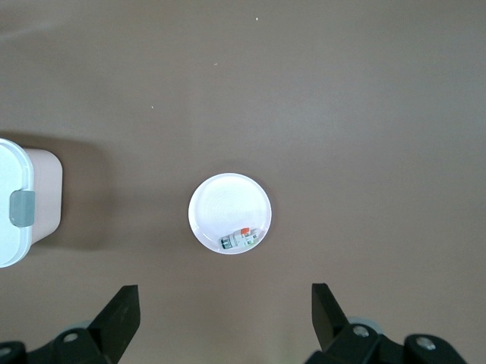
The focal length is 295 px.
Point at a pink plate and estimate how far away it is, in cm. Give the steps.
Pixel: (224, 205)
Edges: (188, 213), (271, 213)
Size in pixels = 271 - 188 = 83 px
Actual size ≈ 18.5 cm
Depth = focal length · actual size / size in pixels = 295 · 18.5 / 83 = 65.8 cm
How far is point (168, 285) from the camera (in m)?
0.694
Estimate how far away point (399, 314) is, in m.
0.695
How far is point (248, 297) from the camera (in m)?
0.695
